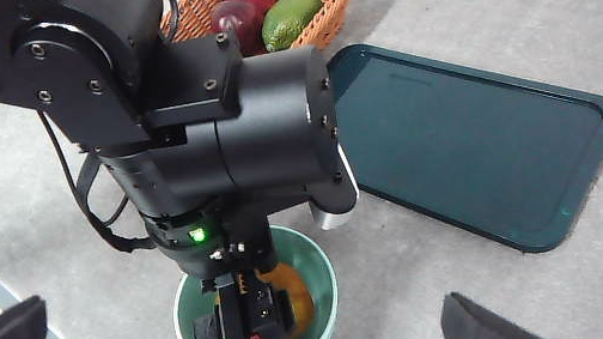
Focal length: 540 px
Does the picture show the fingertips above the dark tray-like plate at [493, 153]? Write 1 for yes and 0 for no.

0.

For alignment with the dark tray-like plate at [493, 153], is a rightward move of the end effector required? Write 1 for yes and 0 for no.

1

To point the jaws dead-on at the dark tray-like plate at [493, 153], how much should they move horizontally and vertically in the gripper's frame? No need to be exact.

21 centimeters to the right, 7 centimeters down.

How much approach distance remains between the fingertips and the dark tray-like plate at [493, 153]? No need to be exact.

33 centimeters.

